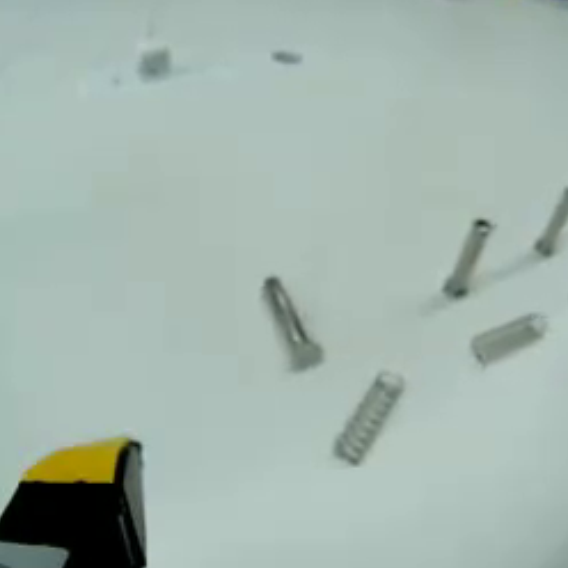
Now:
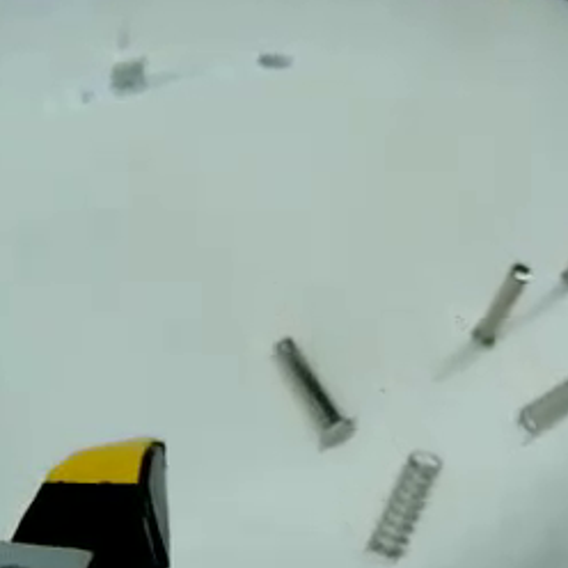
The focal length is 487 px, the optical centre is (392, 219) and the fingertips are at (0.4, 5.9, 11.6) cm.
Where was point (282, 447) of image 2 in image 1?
[258, 375]
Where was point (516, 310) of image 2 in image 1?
[482, 264]
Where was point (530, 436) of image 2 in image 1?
[481, 365]
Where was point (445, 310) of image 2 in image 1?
[423, 269]
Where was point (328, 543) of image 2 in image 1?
[295, 452]
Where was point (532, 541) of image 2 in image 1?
[480, 448]
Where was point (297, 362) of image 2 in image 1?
[280, 298]
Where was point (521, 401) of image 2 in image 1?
[473, 333]
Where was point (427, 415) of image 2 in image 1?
[393, 346]
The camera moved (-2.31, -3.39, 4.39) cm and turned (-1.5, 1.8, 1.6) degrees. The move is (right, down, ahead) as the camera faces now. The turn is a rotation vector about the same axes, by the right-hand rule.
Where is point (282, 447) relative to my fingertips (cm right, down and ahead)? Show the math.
Match in image 1: (258, 375)
Lens distortion: too large to triangulate
Estimated depth ≈ 20.5 cm
Right of the camera ≈ -5.1 cm
Down from the camera ≈ 10.6 cm
From the fingertips = (right, down, depth) − fingertips = (-5.1, 10.6, 20.5) − (0.4, 5.9, 11.6) = (-5.5, 4.7, 8.9) cm
If I closed now, would that point be between the fingertips? no
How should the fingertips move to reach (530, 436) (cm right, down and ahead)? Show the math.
Match in image 1: (481, 365)
Lens distortion: too large to triangulate
Estimated depth ≈ 23.5 cm
Right of the camera ≈ 7.4 cm
Down from the camera ≈ 11.6 cm
From the fingertips = (right, down, depth) − fingertips = (7.4, 11.6, 23.5) − (0.4, 5.9, 11.6) = (7.0, 5.7, 11.9) cm
If I closed now, would that point be between the fingertips? no
